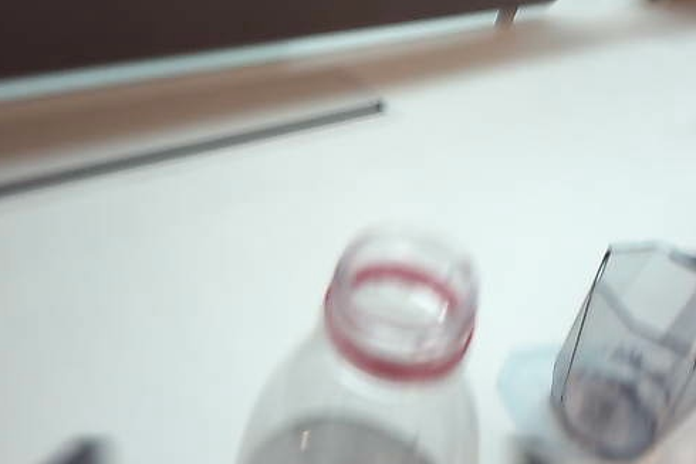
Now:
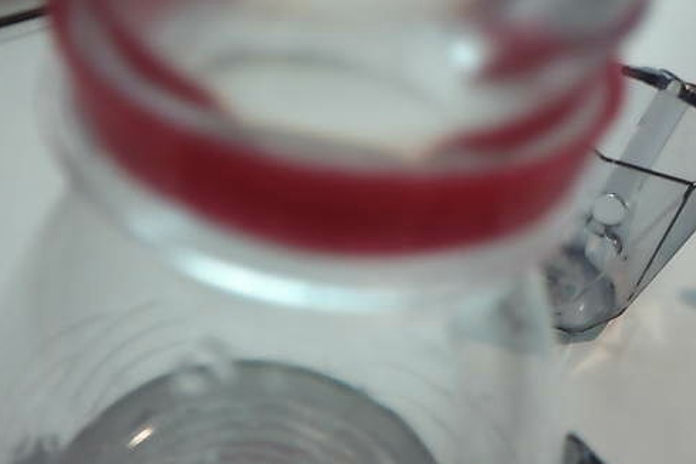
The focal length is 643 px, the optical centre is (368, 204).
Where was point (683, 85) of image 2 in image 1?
out of view
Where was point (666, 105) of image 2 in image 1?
out of view
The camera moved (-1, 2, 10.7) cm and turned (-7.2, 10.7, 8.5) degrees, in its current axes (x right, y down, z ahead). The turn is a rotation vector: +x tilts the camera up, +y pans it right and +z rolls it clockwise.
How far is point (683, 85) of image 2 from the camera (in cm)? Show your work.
Match in image 1: out of view, so can't triangulate
Depth by eye ≈ 27.6 cm
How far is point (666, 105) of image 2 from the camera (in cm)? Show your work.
Match in image 1: out of view, so can't triangulate
Depth by eye ≈ 27.9 cm
